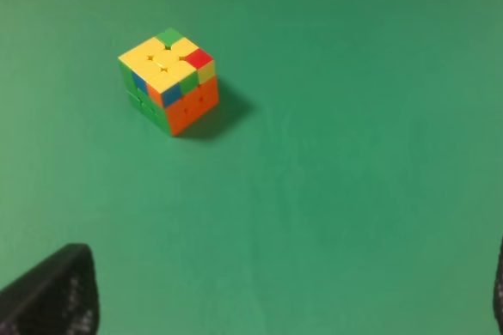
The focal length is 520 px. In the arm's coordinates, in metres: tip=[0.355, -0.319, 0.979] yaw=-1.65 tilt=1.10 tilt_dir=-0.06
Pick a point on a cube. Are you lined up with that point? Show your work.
Cube: pixel (168, 90)
Going straight down, the gripper lands: below the image
Gap right in the image ~ -0.091 m
Gap up in the image ~ 0.234 m
Image right, in the arm's axes = (cos(yaw), sin(yaw)) = (cos(-1.65), sin(-1.65)) = (-0.079, -0.997)
Image up, in the arm's axes = (-sin(yaw), cos(yaw)) = (0.997, -0.079)
Move = gap right * image right + gap up * image up = -0.091 * (-0.079, -0.997) + 0.234 * (0.997, -0.079) = (0.240, 0.072) m
Goal = tip + move = (0.355, -0.319) + (0.240, 0.072) = (0.595, -0.247) m
Distance to move = sqrt(0.240**2 + 0.072**2) = 0.251 m
Lined up (within 0.02 m)? 0.251 >= 0.02, so no
